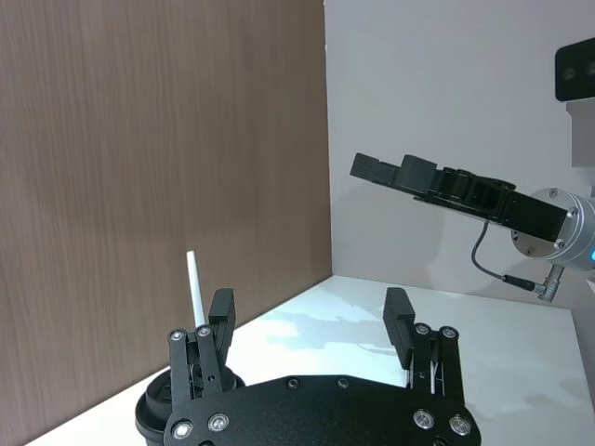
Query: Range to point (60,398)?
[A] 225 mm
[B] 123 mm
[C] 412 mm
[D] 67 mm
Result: C
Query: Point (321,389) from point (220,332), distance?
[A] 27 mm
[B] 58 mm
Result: B
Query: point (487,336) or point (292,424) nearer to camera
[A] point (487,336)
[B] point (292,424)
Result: B
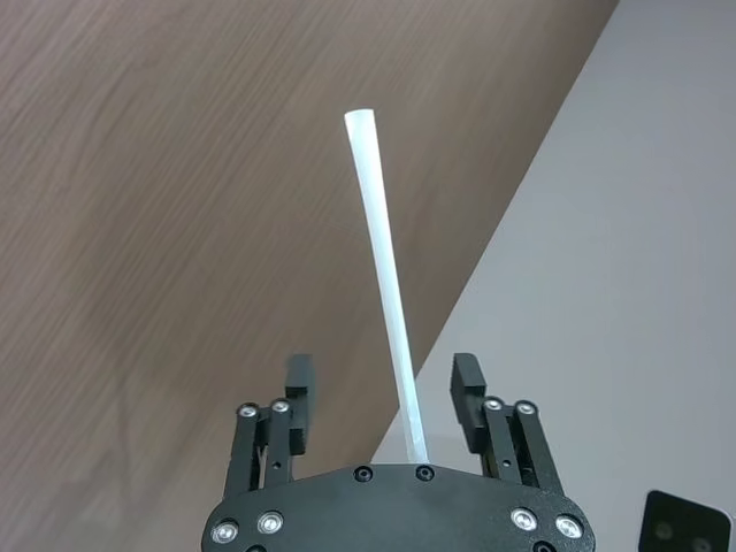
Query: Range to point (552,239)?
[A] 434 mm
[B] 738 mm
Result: B
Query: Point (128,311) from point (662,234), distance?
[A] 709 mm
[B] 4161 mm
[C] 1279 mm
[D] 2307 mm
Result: A
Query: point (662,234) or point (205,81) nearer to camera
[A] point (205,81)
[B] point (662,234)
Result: A
